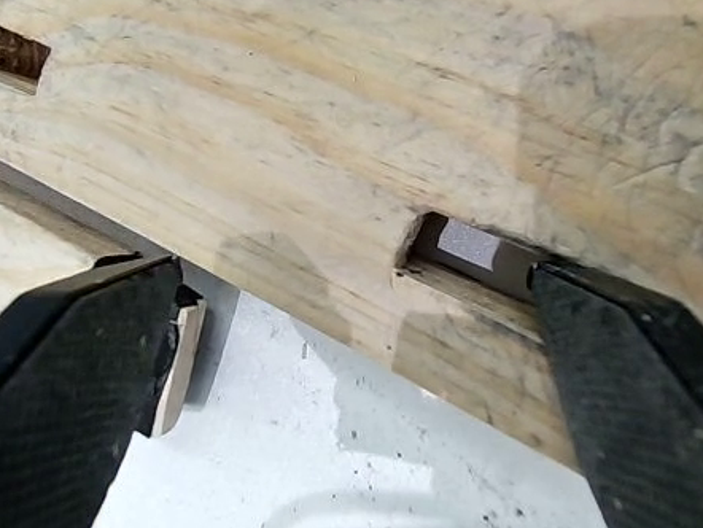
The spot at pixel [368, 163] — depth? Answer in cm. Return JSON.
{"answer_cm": 9.9}
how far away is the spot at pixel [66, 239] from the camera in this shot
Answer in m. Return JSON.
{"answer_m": 0.124}
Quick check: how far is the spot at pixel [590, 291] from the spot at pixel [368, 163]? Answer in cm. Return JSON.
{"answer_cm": 4.9}
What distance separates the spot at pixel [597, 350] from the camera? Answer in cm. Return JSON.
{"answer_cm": 7.3}
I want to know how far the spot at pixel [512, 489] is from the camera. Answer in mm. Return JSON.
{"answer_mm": 111}
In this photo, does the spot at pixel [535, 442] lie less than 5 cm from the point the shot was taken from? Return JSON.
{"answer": false}
